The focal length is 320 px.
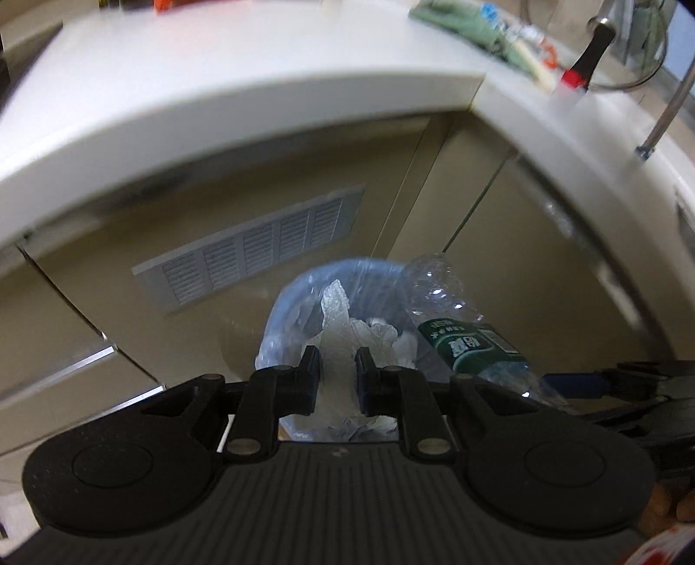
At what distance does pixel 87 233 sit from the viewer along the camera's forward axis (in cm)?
16.3

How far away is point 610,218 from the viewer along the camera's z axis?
0.604ft

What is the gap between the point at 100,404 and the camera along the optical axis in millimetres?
343

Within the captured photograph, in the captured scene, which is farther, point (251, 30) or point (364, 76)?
point (251, 30)

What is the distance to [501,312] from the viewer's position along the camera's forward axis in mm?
353

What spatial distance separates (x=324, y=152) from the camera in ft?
0.802

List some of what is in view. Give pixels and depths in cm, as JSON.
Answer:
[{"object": "white counter", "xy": [226, 100], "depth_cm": 14.0}]

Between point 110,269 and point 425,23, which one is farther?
point 425,23

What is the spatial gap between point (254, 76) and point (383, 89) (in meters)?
0.090

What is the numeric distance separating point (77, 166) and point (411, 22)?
38.9cm

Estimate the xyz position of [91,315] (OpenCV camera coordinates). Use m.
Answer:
(-0.215, 0.035, 0.219)

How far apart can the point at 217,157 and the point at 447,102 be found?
0.188 m

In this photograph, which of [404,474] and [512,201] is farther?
[512,201]

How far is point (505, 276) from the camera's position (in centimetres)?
33.1

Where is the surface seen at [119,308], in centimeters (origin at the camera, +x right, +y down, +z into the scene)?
(-19.4, 2.9, 23.8)

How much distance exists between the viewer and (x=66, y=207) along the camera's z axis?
4.85 inches

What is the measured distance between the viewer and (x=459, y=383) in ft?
0.293

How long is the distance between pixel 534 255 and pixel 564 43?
0.673 meters
